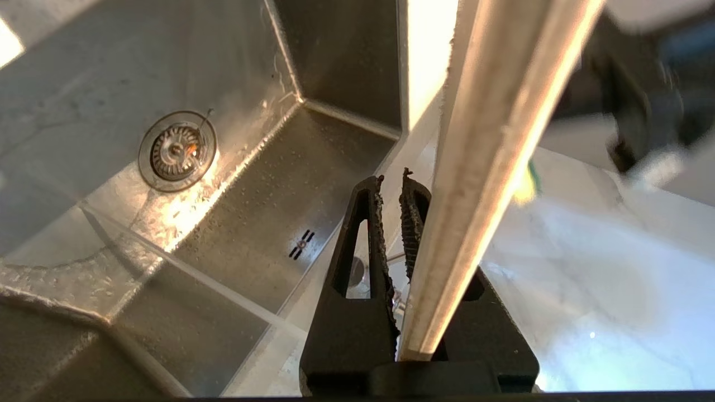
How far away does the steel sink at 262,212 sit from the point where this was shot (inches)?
Approximately 22 inches.

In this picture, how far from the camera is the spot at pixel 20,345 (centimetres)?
I'd estimate 37 centimetres.

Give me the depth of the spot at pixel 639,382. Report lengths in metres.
Its depth is about 0.48 metres.

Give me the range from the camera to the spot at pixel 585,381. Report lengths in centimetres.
Maybe 49 centimetres.

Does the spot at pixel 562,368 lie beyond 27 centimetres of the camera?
Yes

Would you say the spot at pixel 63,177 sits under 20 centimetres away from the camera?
No

